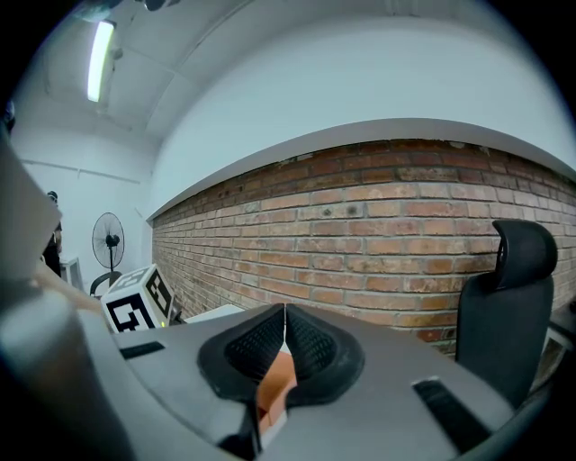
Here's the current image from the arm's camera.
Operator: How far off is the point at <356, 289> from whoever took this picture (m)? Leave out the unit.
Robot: 0.384
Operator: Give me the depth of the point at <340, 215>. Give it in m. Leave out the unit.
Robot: 0.429
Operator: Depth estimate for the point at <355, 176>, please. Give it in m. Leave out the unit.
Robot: 0.408
